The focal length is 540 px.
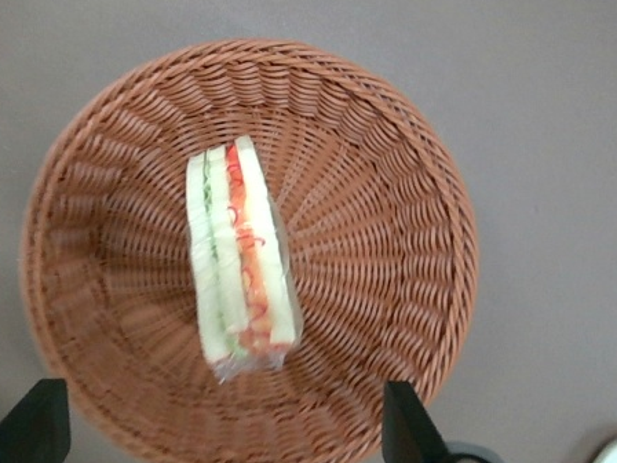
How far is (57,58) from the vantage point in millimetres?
362

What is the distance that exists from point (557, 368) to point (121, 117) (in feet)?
1.21

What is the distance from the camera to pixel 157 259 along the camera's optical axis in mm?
374

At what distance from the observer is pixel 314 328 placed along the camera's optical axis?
38.7cm

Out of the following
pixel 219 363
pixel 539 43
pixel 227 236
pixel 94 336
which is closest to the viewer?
pixel 219 363

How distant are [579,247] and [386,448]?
1.084ft

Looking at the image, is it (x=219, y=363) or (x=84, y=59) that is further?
(x=84, y=59)

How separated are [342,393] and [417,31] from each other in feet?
0.87

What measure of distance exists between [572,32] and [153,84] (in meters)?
0.30

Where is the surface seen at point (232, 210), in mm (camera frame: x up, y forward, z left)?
(13, 309, 45)

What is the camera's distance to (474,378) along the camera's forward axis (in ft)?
1.38

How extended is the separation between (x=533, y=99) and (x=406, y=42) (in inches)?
4.02

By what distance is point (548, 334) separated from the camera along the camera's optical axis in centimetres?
42.3

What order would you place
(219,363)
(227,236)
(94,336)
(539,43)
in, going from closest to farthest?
(219,363)
(227,236)
(94,336)
(539,43)

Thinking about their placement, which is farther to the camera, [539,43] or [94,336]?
[539,43]

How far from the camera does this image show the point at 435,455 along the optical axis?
0.12 meters

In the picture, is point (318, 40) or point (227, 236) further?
point (318, 40)

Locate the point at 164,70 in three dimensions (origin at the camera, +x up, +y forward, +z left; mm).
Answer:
(97, 315, 87)

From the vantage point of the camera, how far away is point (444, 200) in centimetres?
34.1

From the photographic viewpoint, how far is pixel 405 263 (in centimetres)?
38.9

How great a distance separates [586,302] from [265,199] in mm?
269

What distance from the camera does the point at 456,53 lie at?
0.39 metres

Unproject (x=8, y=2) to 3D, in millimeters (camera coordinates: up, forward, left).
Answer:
(161, 354, 210)
